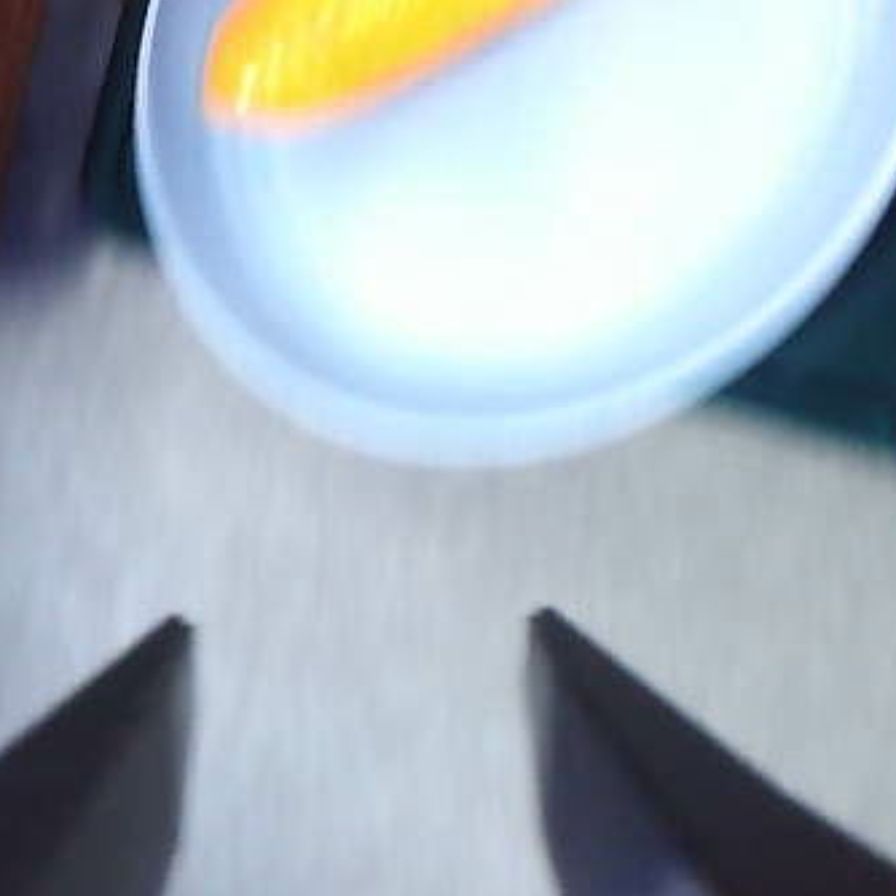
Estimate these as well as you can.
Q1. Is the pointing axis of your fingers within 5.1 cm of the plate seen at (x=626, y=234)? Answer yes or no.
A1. no

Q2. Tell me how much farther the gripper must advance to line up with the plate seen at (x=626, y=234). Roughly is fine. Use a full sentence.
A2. For the fingertips to be even with the plate seen at (x=626, y=234), the arm must advance 18 cm.

